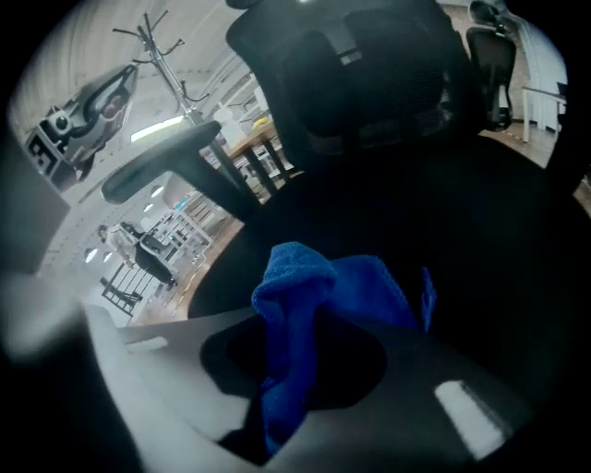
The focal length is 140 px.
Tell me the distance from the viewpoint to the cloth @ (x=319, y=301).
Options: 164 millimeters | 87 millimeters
87 millimeters
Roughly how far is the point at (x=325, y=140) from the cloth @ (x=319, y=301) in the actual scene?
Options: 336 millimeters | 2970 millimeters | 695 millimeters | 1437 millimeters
336 millimeters
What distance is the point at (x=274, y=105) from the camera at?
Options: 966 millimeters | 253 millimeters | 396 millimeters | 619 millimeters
253 millimeters
